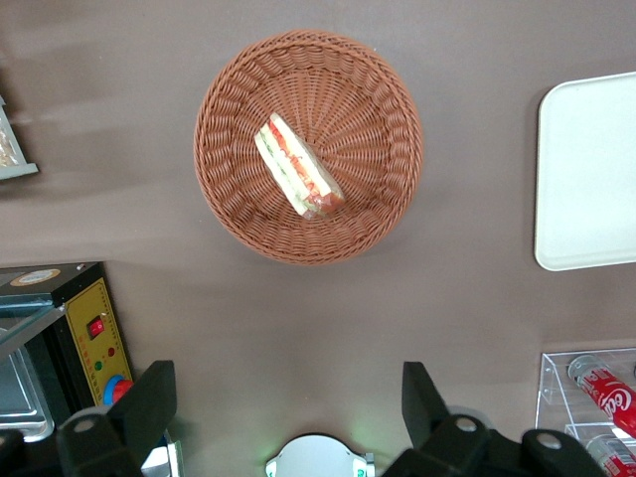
Operator: What's the depth to the spot at [348, 331]?
1. 52.8 in
2. 24.9 in
3. 11.8 in
Robot: 2
Operator: Camera-to-spot at [333, 455] range?
1. 26.2 in
2. 12.8 in
Robot: 1
Operator: Please tell me the depth of the basket at [378, 118] as seen from the camera.
1. 87.5 in
2. 20.2 in
3. 42.0 in
4. 182.0 in
Robot: 2
Operator: Give me the range from the camera to the spot at [602, 438].
1. 22.5 in
2. 11.5 in
3. 16.1 in
Robot: 1
Operator: Guess how far the sandwich at [297, 166] is from the lens.
1. 4.9 in
2. 9.4 in
3. 18.0 in
Robot: 3
Operator: How far away does the spot at [543, 94] sit from the point where this was shot?
1. 28.6 in
2. 20.0 in
Robot: 2
Operator: The spot at [205, 410] is how far from the camera?
1. 14.3 in
2. 27.5 in
Robot: 2
